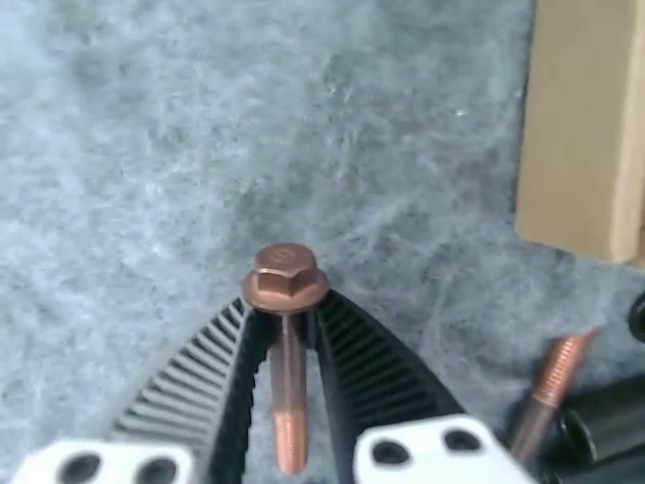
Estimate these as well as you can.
Okay, how far behind the copper bolt at (287, 277) does the spot at (72, 368) sit? Answer: 3.1 cm, approximately.
The spot at (578, 195) further away than the spot at (454, 424)? Return a boolean. Answer: True
Which is at less depth: the spot at (239, 408) or the spot at (514, 439)? Answer: Closer: the spot at (239, 408)
Checking: how far is the spot at (263, 226) from my camera right now? Answer: Close to 13.1 cm.
Estimate the distance from the camera to the spot at (133, 231). Answer: The camera is 12.9 cm from the spot at (133, 231).
